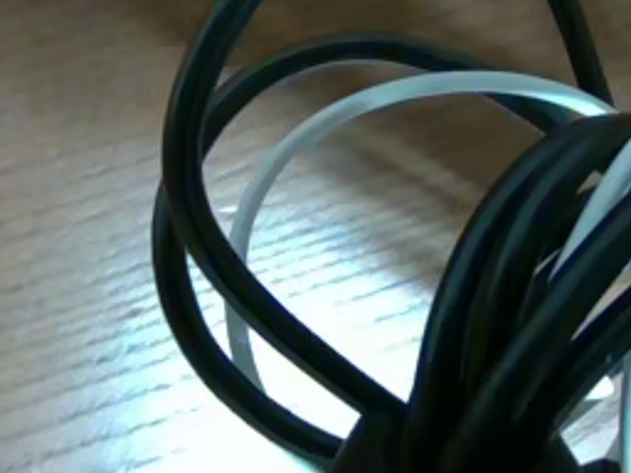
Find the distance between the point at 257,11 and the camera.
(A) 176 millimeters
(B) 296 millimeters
(A)

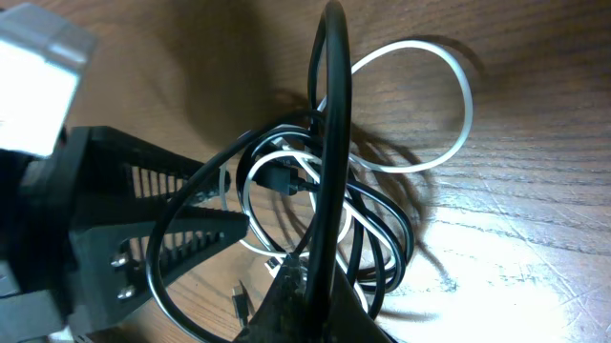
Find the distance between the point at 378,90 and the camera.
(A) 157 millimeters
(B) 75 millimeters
(A)

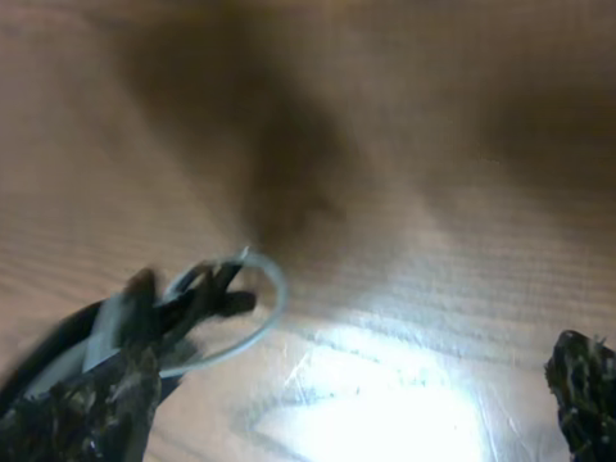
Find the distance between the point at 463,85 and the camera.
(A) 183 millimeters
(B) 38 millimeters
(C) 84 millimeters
(A)

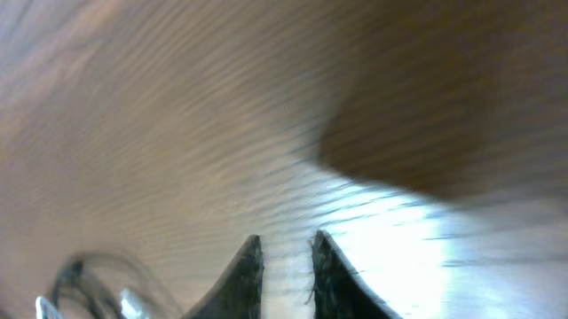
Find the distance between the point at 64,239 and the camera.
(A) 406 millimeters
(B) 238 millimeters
(B)

